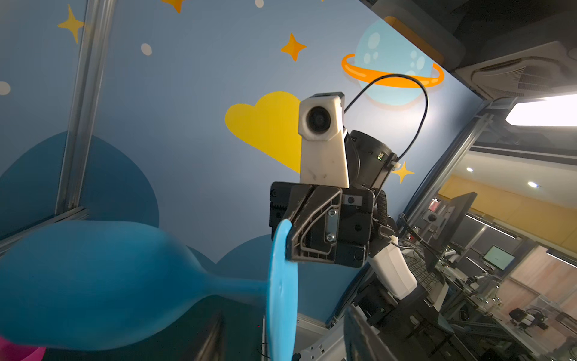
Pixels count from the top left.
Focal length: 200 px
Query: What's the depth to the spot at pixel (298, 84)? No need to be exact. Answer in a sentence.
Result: In camera coordinates, the spot at pixel (298, 84) has a depth of 569 mm.
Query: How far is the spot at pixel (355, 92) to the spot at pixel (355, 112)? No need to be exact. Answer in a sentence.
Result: The distance from the spot at pixel (355, 92) to the spot at pixel (355, 112) is 52 mm.
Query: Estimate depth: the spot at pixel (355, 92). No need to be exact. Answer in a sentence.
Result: The spot at pixel (355, 92) is at a depth of 589 mm.
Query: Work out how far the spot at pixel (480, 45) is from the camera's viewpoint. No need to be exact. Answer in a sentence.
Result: The photo places the spot at pixel (480, 45) at a depth of 2064 mm.
